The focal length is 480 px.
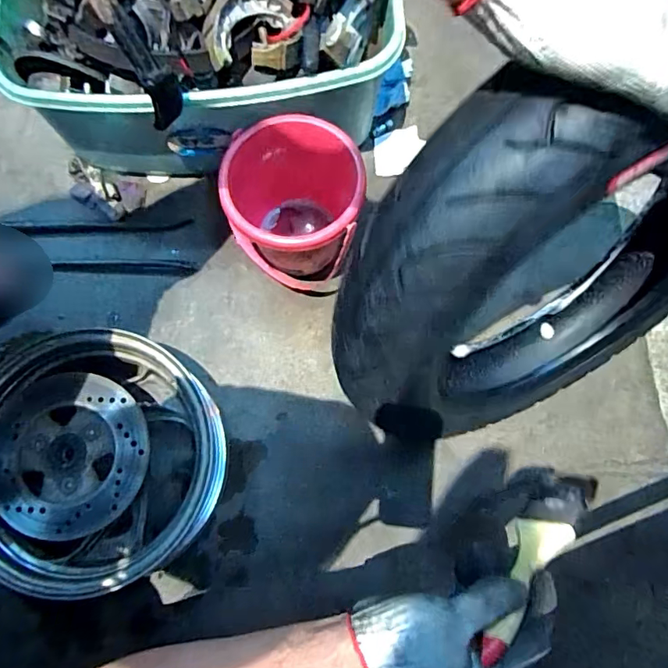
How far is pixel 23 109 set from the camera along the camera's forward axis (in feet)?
2.32

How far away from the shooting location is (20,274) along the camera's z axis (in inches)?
23.80

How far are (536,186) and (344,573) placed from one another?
1.466 ft

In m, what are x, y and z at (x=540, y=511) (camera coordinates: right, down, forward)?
(0.171, 0.148, 0.388)

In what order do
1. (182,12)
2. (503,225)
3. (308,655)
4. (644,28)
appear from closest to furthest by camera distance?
(644,28), (503,225), (308,655), (182,12)

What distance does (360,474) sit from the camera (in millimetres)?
555

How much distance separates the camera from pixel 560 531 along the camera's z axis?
36.2 cm

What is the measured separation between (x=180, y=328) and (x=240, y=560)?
11.25 inches

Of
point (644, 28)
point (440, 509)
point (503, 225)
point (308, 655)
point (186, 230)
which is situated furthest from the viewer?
point (186, 230)

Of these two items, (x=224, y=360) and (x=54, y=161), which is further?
(x=54, y=161)

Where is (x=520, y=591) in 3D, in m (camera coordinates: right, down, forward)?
(0.126, 0.174, 0.312)

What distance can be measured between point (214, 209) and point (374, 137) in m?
0.24

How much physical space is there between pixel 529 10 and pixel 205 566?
547 millimetres

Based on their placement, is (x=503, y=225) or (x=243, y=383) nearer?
(x=503, y=225)

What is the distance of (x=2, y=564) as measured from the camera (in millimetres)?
454

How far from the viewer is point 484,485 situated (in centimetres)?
54.8

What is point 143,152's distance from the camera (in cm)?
60.5

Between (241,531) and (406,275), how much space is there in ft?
1.30

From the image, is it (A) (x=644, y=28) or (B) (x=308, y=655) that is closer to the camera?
(A) (x=644, y=28)

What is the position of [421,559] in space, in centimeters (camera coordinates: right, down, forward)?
(9.7, 25.2, 51.5)

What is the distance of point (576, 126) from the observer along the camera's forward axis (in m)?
0.23

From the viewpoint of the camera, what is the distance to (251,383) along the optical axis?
58.2cm

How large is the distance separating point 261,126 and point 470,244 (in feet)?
1.19
